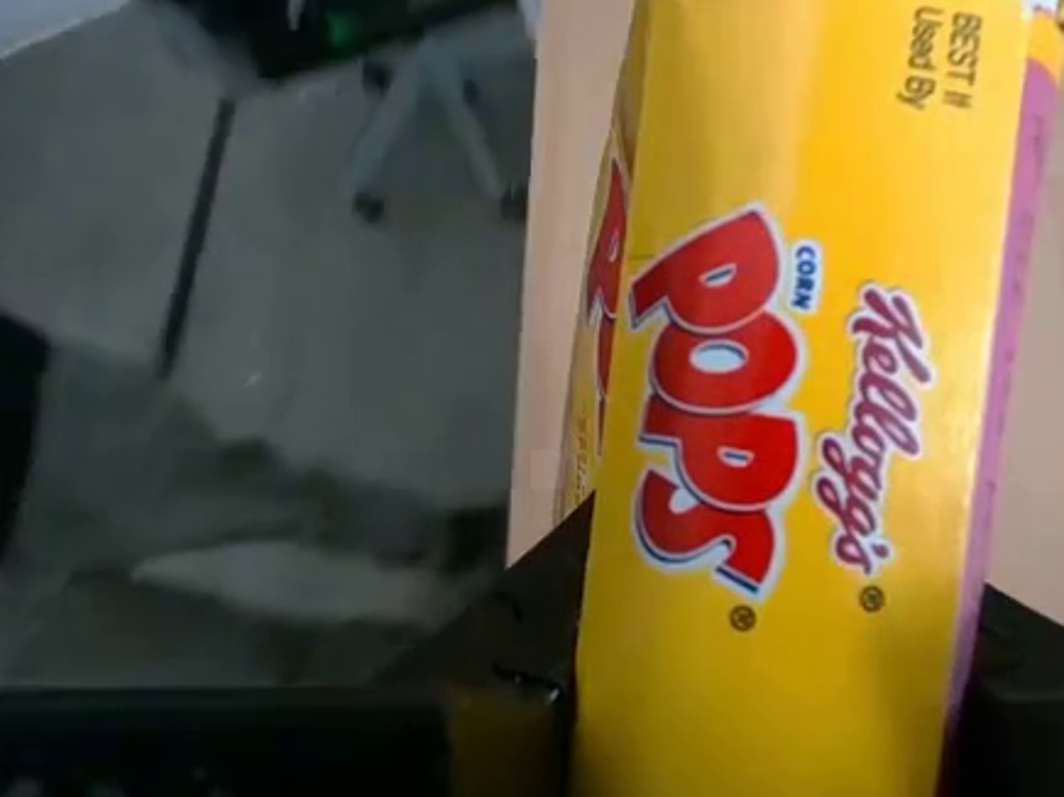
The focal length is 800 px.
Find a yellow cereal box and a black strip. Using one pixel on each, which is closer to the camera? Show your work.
Yellow cereal box: pixel (854, 64), depth ≈ 6.5 cm
Black strip: pixel (196, 231), depth ≈ 204.0 cm
Depths: 6.5 < 204.0
Answer: yellow cereal box
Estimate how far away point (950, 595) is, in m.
0.064
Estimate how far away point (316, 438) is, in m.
1.635
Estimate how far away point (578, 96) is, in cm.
29.8
